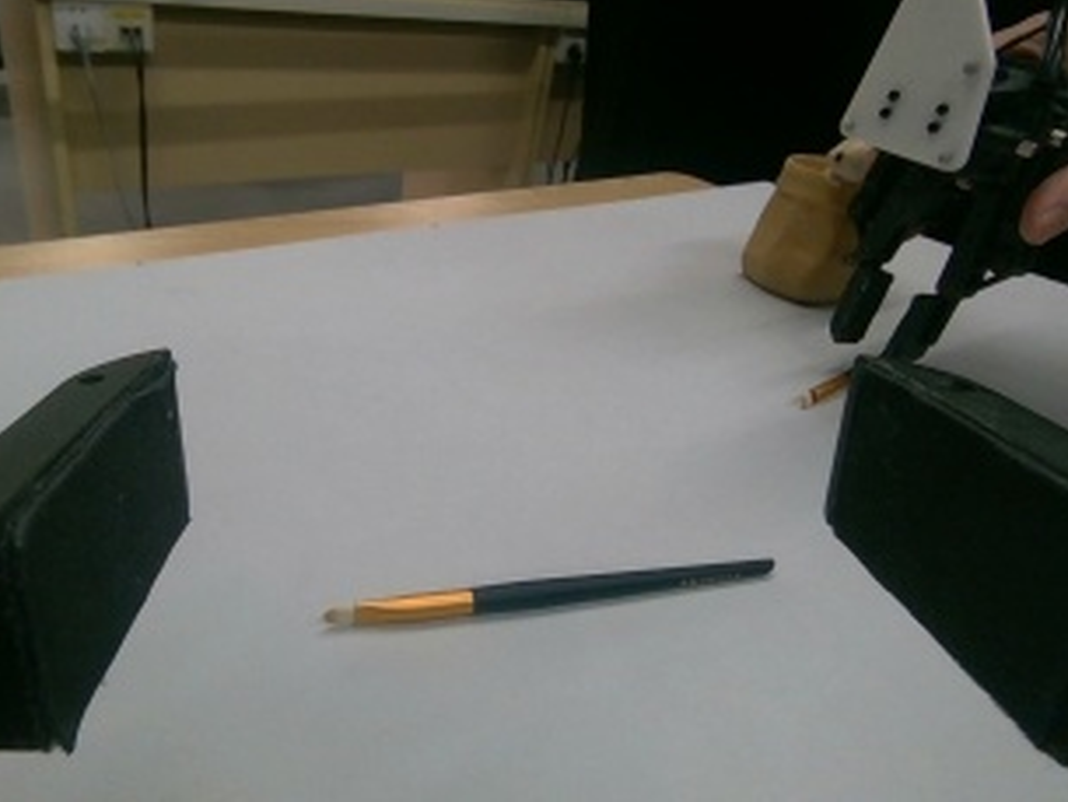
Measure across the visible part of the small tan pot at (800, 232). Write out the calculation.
Actual span ≈ 8.8 cm
Opposite edges: (787, 297), (823, 155)
Span in the image = √((823 − 787)² + (297 − 155)²) = 146 px
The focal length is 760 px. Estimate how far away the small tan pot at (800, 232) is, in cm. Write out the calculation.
Distance from the camera = focal length × actual span / span in the image = 760 × 8.8 / 146 = 45.8 cm
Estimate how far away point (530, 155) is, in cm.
204.5
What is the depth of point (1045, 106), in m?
0.291
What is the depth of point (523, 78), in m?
1.952
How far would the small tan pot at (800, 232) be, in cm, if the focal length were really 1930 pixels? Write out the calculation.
Distance from the camera = focal length × actual span / span in the image = 1930 × 8.8 / 146 = 116.3 cm
